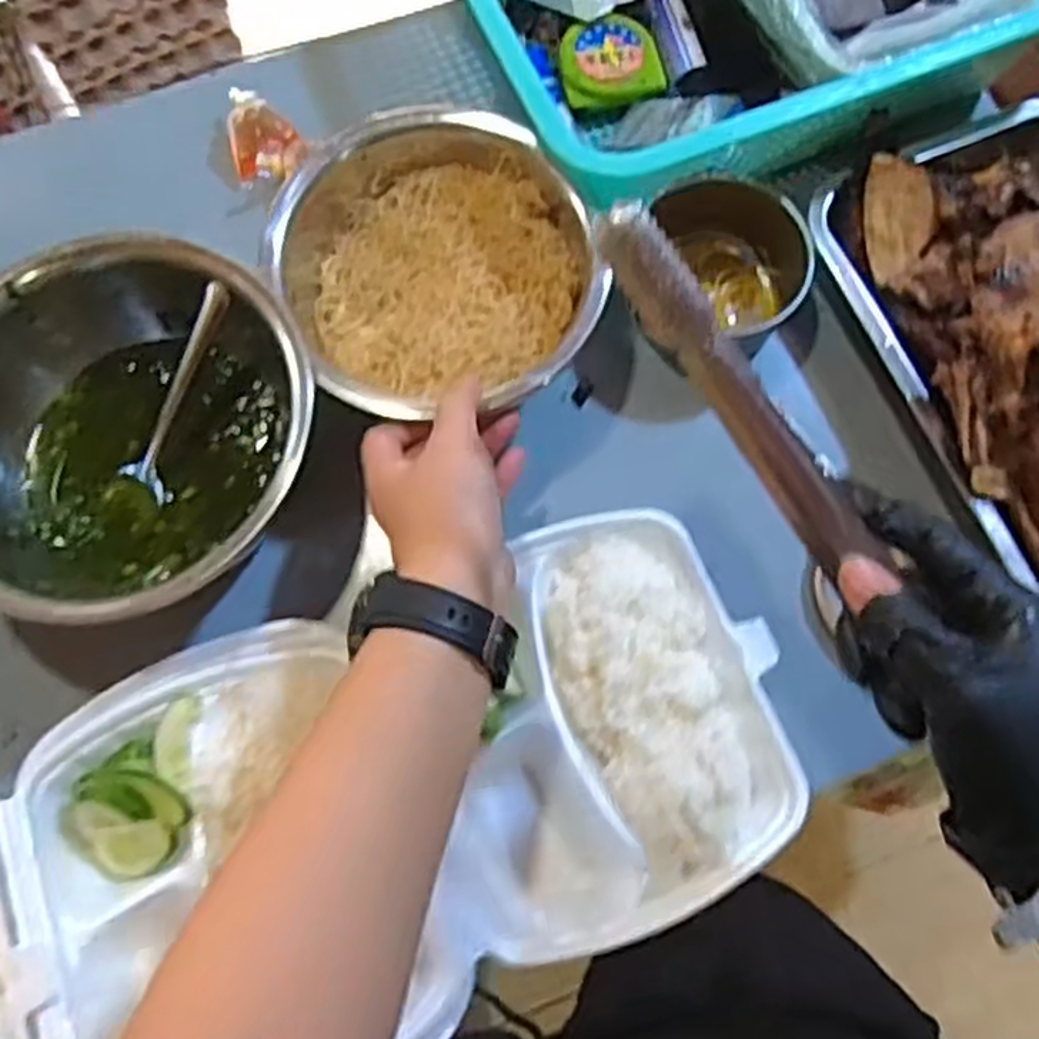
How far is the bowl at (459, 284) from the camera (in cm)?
56.7
